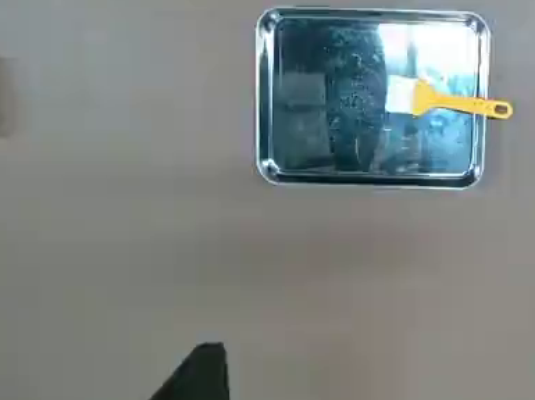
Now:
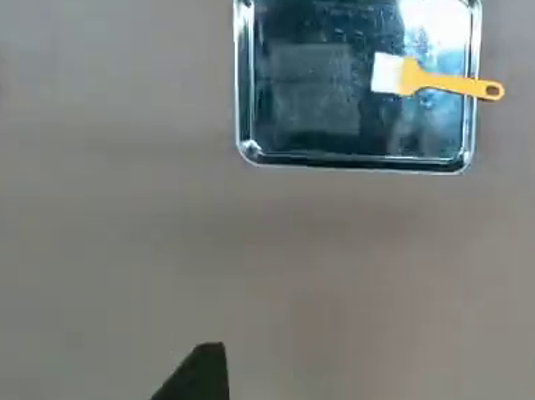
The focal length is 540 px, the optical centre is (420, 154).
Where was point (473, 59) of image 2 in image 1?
[481, 80]
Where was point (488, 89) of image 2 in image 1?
[496, 108]
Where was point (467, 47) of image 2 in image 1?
[476, 70]
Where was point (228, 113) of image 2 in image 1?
[249, 135]
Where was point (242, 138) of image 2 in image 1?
[261, 157]
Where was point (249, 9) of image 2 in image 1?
[270, 34]
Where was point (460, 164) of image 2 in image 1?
[471, 179]
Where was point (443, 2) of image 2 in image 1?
[453, 28]
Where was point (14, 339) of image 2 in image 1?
[22, 365]
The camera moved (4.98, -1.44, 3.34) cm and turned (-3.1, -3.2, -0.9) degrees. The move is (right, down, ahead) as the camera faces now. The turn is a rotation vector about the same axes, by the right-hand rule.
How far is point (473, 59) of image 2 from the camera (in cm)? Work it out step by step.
Same point in image 1: (481, 80)
Lens distortion: small
Corrected for the turn = (481, 80) rotated by (3.1, 3.2, 0.9) degrees = (514, 50)
Parallax in x = 514 - 473 = 41 px
Pixels from centre = 514 - 420 = 94 px
Depth = (focal length * move right - pixels from centre * move ahead) / parallax = (540 * 4.98 - 94 * 3.34) / 41 = (2689.2 - 313.96) / 41 = 2375.24 / 41 = 57.9 cm
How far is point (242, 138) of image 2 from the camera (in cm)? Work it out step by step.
Same point in image 1: (261, 157)
Lens distortion: small
Corrected for the turn = (261, 157) rotated by (3.1, 3.2, 0.9) degrees = (293, 126)
Parallax in x = 293 - 242 = 51 px
Pixels from centre = 293 - 420 = -127 px
Depth = (focal length * move right - pixels from centre * move ahead) / parallax = (540 * 4.98 - (-127) * 3.34) / 51 = (2689.2 - (-424.18)) / 51 = 3113.38 / 51 = 61.0 cm
